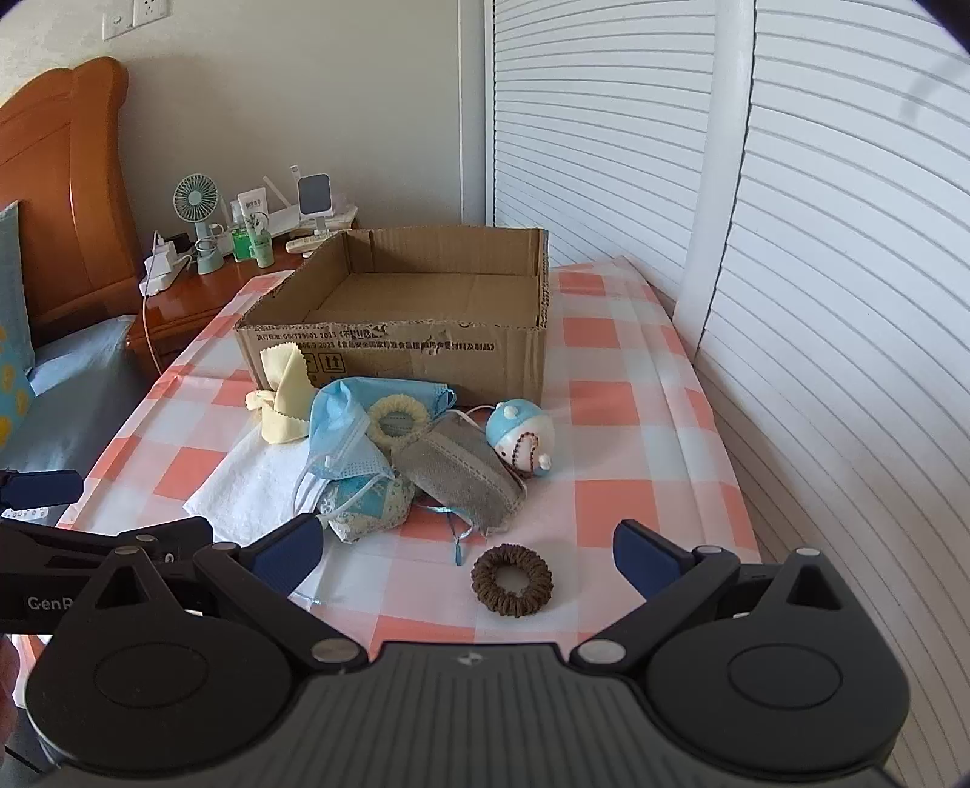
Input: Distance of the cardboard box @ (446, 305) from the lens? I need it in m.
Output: 0.469
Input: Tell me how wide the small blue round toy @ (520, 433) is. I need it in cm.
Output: 4.6
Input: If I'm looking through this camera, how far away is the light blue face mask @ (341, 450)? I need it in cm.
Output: 25.5
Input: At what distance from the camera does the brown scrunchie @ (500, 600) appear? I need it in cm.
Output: 23.0
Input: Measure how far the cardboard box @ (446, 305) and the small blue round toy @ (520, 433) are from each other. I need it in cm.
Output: 22.8
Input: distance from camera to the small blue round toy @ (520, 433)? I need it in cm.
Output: 28.9
